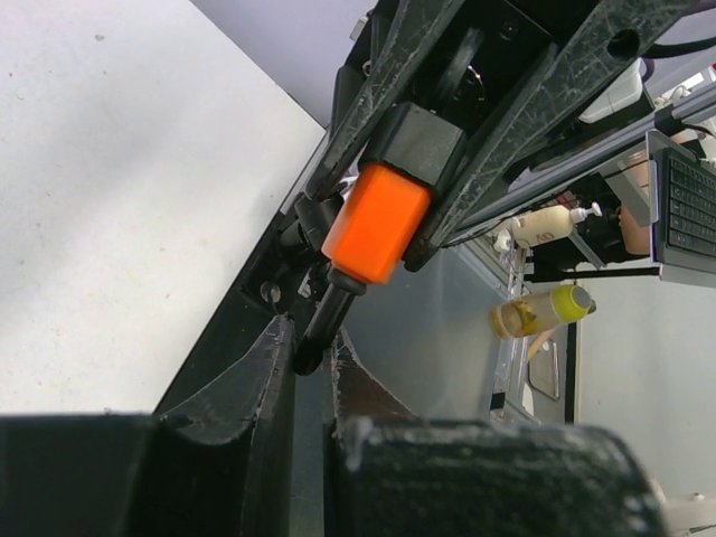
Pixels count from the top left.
Q: Tell me how far into the scene point (401, 376) sits, measured from the camera. Measure in metres. Reply in plain English.
A: 0.75 m.
Q: Quick one: depth of point (591, 34) (metres)? Reply in plain English.
A: Approximately 0.13 m.
Q: If you measured from the camera, how much farther would point (538, 273) be than point (528, 238) (metres)? Reply in plain English.
A: Point (538, 273) sits 0.64 m further back.
